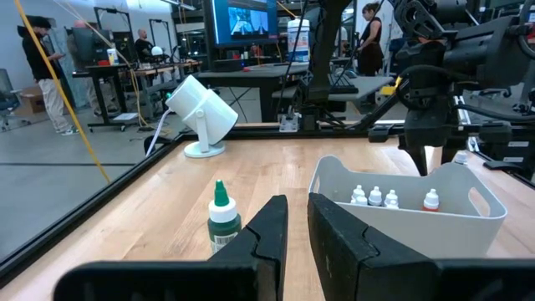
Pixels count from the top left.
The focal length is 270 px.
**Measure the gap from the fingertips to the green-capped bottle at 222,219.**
17.2 cm

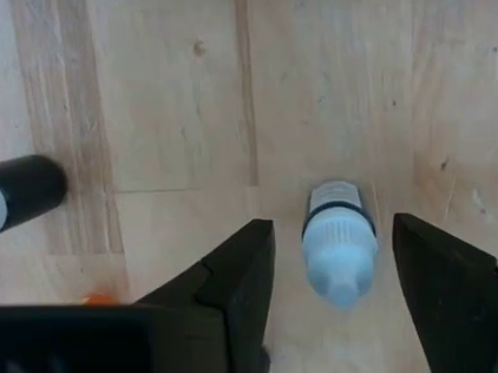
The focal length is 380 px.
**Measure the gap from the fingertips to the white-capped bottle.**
2.3 cm

